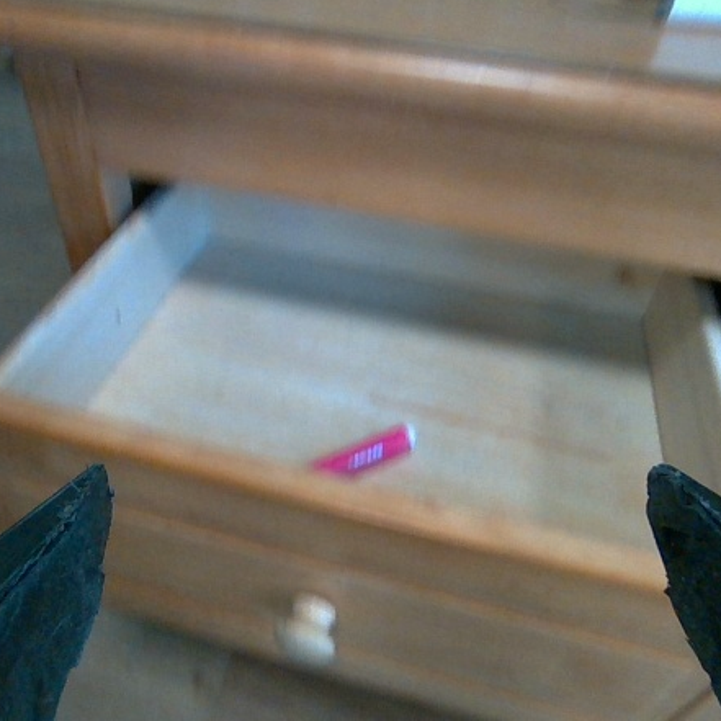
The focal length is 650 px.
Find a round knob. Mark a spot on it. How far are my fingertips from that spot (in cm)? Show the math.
Where the fingertips would meet: pixel (366, 482), depth ≈ 10.0 cm
Round knob: pixel (304, 635), depth ≈ 25.3 cm
Forward = object depth - fingertip depth = 25.3 - 10.0 = 15.3 cm
Right of the fingertips ≈ -1.2 cm
Down from the fingertips ≈ 9.4 cm
Total distance = √(forward² + right² + down²) = √(15.3² + (-1.2)² + 9.4²) = 18.0 cm
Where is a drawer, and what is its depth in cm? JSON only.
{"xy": [242, 335], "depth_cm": 43.9}
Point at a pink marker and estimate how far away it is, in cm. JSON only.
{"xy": [391, 443], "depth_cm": 36.5}
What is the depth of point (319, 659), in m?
0.26
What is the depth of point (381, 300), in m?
0.47
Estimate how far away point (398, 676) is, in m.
0.29
